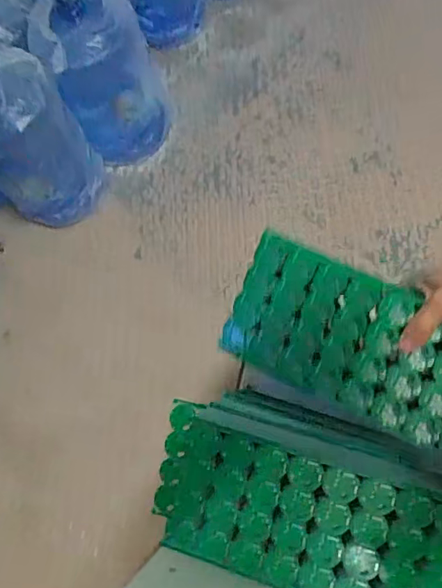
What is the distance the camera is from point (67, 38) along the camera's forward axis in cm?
110.4

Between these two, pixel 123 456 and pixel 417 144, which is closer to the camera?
pixel 123 456

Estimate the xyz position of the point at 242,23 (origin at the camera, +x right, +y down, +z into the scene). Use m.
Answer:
(0.065, -0.803, 1.533)

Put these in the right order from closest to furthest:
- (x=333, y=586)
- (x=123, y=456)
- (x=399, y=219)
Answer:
(x=333, y=586) → (x=123, y=456) → (x=399, y=219)

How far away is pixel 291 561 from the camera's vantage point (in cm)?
46.8

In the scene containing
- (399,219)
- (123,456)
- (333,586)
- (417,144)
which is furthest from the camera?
(417,144)

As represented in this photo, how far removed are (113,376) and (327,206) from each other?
66.7cm

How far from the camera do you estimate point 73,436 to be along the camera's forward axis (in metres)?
1.065

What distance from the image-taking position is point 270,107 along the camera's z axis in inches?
58.23

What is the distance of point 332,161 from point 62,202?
0.705 m

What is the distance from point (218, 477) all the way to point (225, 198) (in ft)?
3.103

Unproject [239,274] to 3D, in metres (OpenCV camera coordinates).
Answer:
(0.044, -0.046, 1.250)

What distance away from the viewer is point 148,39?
152.9 cm

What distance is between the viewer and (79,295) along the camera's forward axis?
1249 millimetres

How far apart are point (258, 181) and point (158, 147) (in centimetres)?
29.5

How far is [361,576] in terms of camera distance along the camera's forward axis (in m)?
0.453

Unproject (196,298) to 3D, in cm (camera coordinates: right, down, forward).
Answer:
(-6.0, 1.1, 127.3)

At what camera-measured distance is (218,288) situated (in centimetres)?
127.1

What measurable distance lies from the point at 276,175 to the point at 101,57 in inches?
19.80

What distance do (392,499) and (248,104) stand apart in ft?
4.172

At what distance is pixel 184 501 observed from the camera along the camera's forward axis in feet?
1.646

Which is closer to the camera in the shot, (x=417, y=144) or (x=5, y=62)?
(x=5, y=62)
